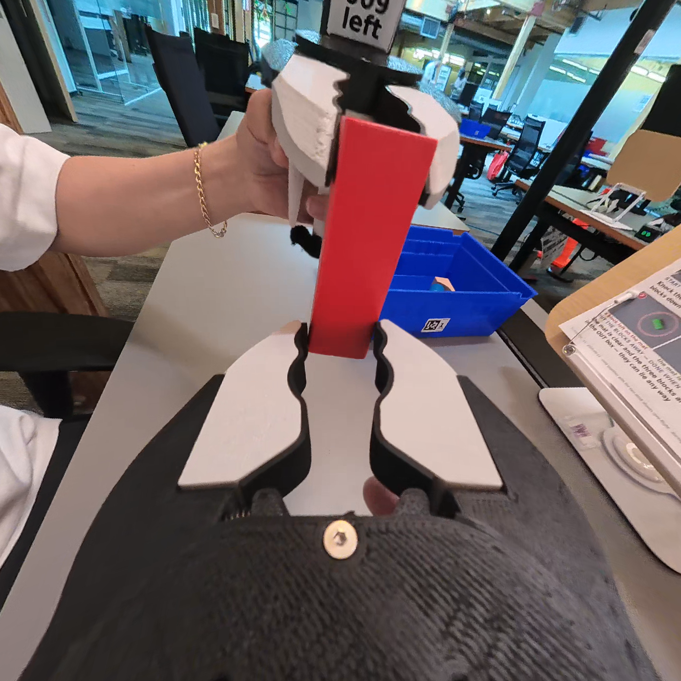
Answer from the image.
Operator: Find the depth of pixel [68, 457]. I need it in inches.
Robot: 12.5 inches
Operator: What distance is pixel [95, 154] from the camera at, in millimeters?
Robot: 2618 millimeters
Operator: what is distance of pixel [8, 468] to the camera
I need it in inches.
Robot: 10.2 inches
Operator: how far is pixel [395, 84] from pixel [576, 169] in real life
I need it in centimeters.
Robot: 487.1 centimeters
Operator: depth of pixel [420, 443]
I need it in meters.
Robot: 0.072 meters
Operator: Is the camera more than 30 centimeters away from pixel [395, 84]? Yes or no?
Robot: No
